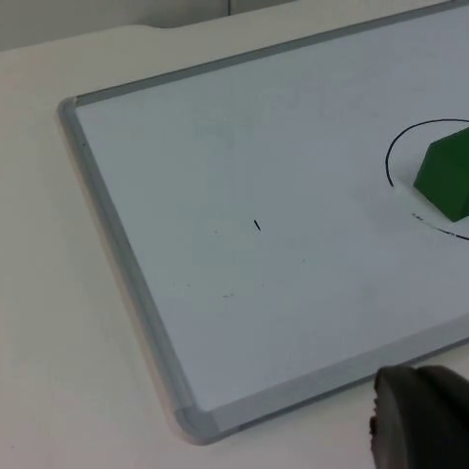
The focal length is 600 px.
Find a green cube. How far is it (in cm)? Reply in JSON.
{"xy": [454, 176], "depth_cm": 48.0}
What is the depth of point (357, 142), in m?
0.569
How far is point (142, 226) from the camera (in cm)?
51.1
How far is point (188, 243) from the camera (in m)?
0.497
